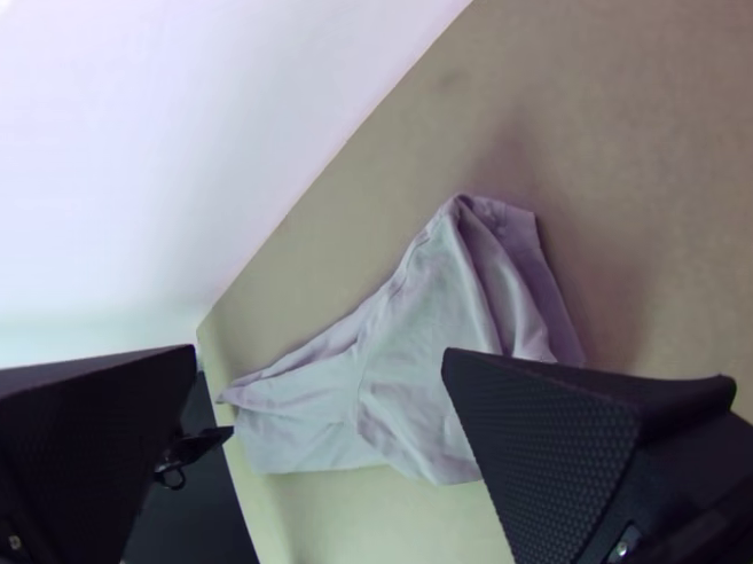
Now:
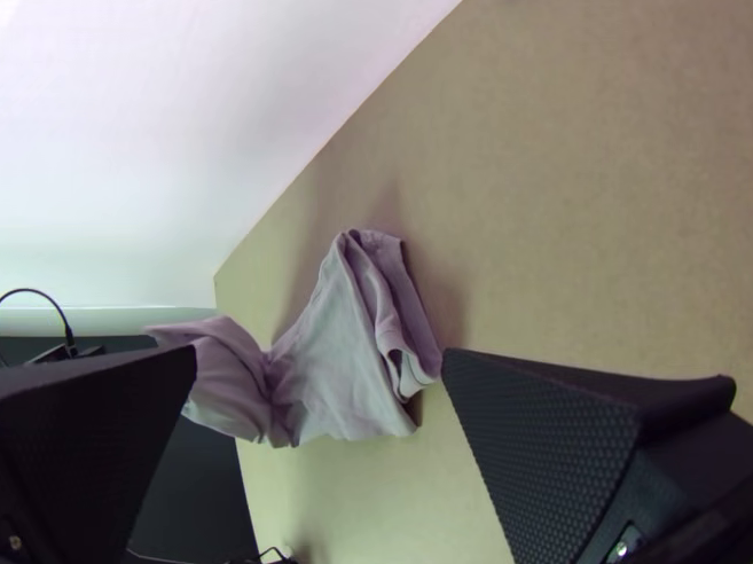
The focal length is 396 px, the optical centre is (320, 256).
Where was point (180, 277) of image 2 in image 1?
[164, 332]
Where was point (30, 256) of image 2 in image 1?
[19, 327]
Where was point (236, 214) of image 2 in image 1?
[209, 279]
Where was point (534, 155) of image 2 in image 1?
hidden
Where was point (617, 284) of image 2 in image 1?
hidden
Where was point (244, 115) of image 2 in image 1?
[202, 202]
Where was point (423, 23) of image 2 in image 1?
[362, 104]
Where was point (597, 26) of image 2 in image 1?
[531, 121]
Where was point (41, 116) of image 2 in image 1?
[12, 219]
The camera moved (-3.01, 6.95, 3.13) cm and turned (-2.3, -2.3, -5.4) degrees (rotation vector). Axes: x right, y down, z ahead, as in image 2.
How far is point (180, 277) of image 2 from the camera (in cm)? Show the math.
Match in image 1: (164, 332)
Lens distortion: too large to triangulate
Depth: about 99.0 cm
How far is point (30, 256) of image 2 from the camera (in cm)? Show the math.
Match in image 1: (19, 327)
Lens distortion: too large to triangulate
Depth: about 69.9 cm
